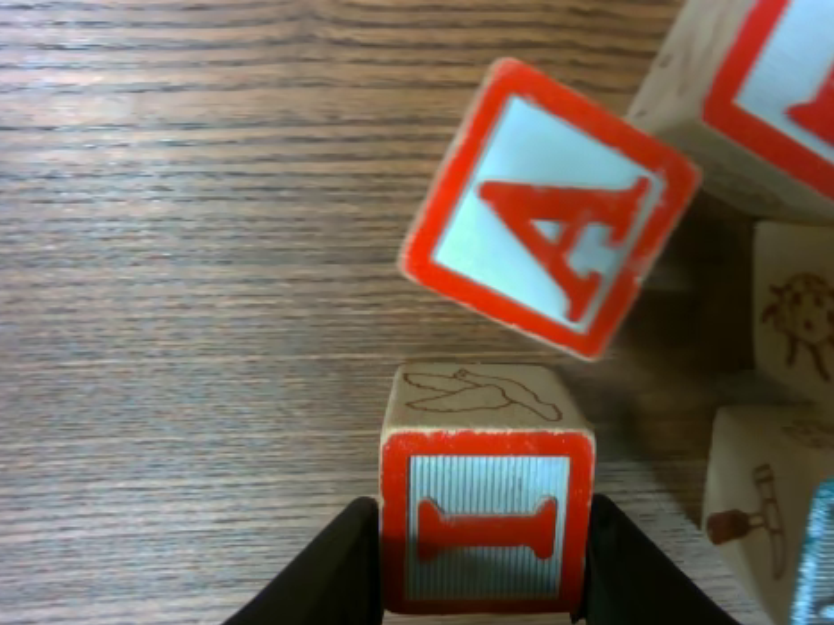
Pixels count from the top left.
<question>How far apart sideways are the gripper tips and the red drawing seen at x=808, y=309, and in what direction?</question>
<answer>Right: 0.053 m.</answer>
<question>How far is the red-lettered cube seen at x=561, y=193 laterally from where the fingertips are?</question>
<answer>Right: 0.010 m.</answer>
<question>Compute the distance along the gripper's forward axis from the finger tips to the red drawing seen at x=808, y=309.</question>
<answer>0.014 m.</answer>
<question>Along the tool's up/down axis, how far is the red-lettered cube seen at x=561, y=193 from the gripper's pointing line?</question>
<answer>Up: 0.055 m.</answer>
